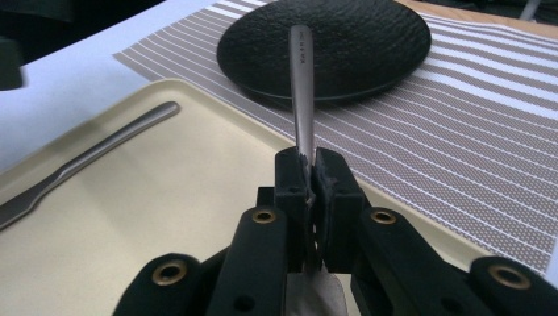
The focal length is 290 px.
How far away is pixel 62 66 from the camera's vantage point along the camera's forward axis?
35.8 centimetres

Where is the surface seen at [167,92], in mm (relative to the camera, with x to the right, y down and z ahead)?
(-110, -64, 284)

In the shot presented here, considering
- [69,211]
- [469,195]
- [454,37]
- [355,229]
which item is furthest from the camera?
[454,37]

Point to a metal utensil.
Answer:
(300, 86)

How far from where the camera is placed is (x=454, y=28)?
31.0 centimetres

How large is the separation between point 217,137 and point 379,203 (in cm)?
13.6

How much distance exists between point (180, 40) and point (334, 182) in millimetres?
353

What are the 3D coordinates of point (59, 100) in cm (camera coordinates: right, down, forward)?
(-23.8, -6.2, 30.9)

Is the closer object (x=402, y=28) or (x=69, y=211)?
(x=69, y=211)

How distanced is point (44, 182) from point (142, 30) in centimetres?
26.1

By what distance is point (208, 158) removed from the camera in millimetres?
223

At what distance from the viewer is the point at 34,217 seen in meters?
0.207

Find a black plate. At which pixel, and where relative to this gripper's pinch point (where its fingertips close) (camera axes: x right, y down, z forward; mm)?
(329, 45), offset (45, -124, 187)

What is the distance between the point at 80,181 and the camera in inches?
8.83

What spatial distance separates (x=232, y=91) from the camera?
0.917ft

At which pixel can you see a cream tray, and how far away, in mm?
[163,217], 194 mm

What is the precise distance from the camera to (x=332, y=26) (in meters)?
0.321

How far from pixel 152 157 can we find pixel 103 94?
13.2 cm

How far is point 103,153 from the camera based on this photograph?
239 mm

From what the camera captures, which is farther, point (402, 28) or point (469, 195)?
point (402, 28)

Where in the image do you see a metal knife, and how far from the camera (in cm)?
(84,161), 23.2 cm
